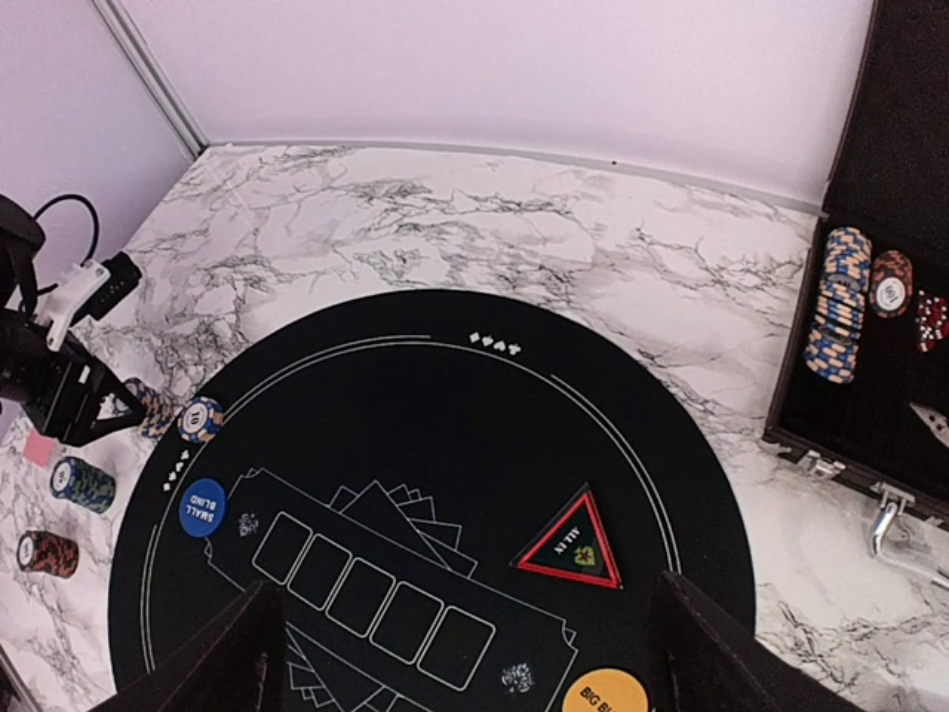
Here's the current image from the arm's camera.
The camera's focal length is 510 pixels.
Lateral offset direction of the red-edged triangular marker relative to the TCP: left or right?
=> right
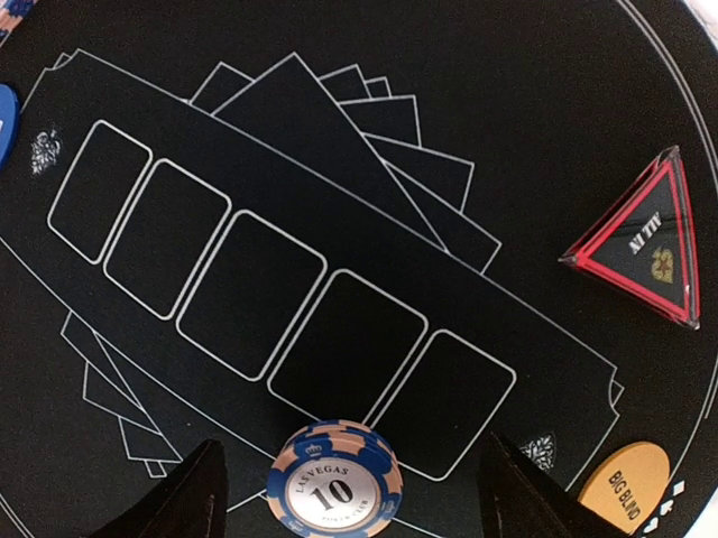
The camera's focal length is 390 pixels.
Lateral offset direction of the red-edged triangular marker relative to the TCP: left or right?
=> right
